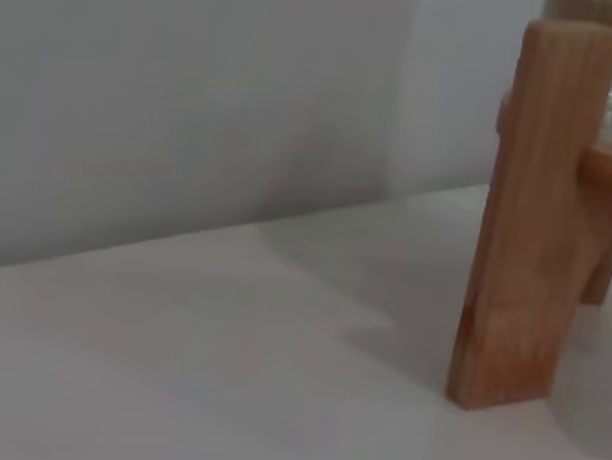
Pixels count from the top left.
What's farther from the viewpoint: the surface at (182, 367) or the surface at (57, 87)?
A: the surface at (182, 367)
B: the surface at (57, 87)
Answer: B
What's the z-distance of the surface at (484, 299) from the camera?
A: 1.645 m
B: 1.025 m
C: 0.398 m
D: 0.638 m
Answer: C
What's the distance to the surface at (367, 103) from the camera position?
A: 0.340 m
B: 0.611 m
C: 0.189 m
D: 1.098 m
Answer: B
Along the viewing direction, how far away is the surface at (341, 319)?
A: 0.474 m
B: 0.669 m
Answer: A
